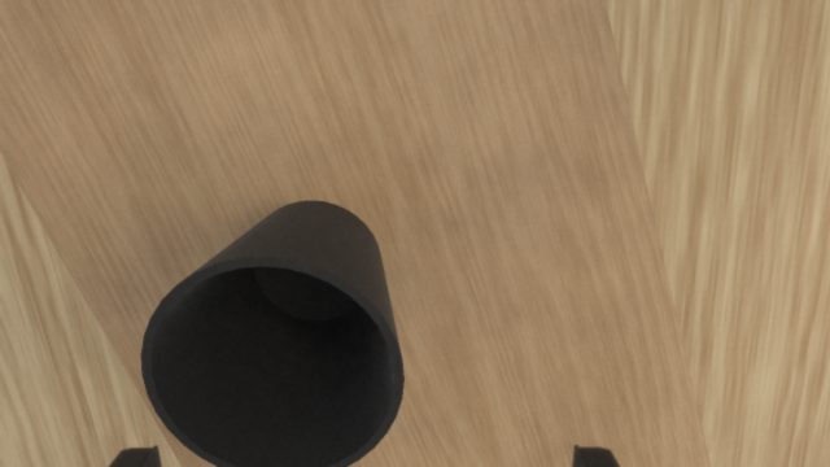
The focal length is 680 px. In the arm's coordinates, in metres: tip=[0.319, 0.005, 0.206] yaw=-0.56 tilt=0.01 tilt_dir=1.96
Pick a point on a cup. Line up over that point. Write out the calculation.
Cup: pixel (280, 345)
Going straight down, the gripper lands at: (399, 181)
Offset right in the image: about -0.047 m
Offset up in the image: about -0.059 m
Image right, in the arm's axes = (cos(yaw), sin(yaw)) = (cos(-0.56), sin(-0.56)) = (0.847, -0.531)
Image up, in the arm's axes = (-sin(yaw), cos(yaw)) = (0.531, 0.847)
Move = offset right * image right + offset up * image up = -0.047 * (0.847, -0.531) + (-0.059) * (0.531, 0.847) = (-0.071, -0.025) m
New position = tip + move = (0.319, 0.005) + (-0.071, -0.025) = (0.248, -0.020) m
Length of the move = sqrt((-0.071)^2 + (-0.025)^2) = 0.075 m
Lined up to begin with (within 0.02 m)? 0.075 >= 0.02, so no
